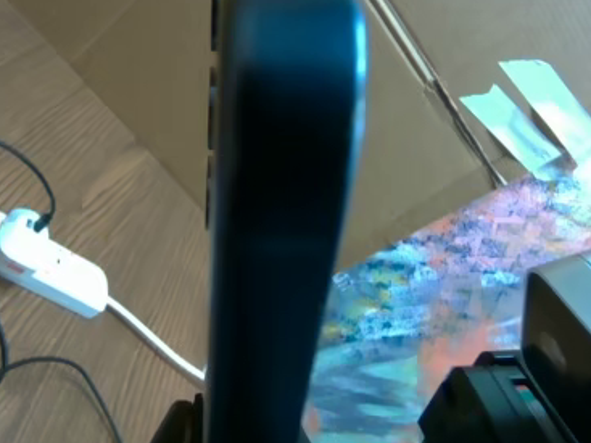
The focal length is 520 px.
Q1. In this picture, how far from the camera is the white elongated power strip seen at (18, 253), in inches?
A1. Approx. 18.6in.

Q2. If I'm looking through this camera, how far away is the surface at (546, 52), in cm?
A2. Approx. 83.4cm.

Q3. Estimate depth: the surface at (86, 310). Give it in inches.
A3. Approx. 22.3in.

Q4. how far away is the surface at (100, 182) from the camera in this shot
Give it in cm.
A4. Approx. 73.4cm.

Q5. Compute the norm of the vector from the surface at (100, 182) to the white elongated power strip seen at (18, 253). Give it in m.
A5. Approx. 0.278m.

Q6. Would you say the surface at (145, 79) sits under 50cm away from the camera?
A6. No.

